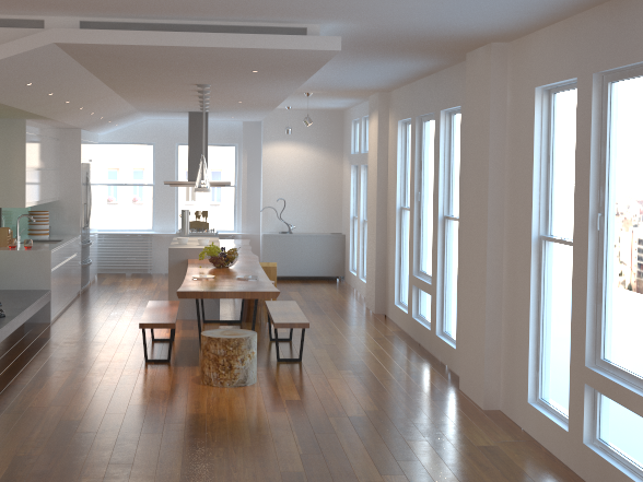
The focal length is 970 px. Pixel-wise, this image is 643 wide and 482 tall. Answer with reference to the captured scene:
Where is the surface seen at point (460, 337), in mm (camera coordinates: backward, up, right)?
(-7878, -775, 1125)

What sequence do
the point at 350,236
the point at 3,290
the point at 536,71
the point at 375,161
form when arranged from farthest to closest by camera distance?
the point at 350,236
the point at 375,161
the point at 3,290
the point at 536,71

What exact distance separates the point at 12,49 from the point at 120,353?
392 cm

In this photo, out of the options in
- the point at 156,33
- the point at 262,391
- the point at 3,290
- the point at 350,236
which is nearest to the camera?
the point at 156,33

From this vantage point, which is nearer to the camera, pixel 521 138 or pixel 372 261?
pixel 521 138

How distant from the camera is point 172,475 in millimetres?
5579

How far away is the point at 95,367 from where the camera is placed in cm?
849

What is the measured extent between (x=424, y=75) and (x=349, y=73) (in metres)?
0.76

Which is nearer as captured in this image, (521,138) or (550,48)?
(550,48)

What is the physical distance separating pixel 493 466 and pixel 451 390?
197cm

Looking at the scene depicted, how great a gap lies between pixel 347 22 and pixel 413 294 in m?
4.67

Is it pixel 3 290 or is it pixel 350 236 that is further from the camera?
pixel 350 236

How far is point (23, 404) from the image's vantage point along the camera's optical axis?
714cm

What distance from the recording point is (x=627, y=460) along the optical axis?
17.1ft

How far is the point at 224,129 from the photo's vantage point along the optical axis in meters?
15.9

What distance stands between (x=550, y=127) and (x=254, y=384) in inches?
126

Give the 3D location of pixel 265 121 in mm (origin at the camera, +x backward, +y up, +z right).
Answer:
(-15473, 1912, -903)

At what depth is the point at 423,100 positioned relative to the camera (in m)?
9.82

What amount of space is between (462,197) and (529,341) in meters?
2.04

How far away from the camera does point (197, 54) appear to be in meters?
6.46

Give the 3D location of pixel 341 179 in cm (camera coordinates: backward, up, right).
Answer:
(-1568, 99, 33)

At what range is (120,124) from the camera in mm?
14574

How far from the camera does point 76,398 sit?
737 centimetres
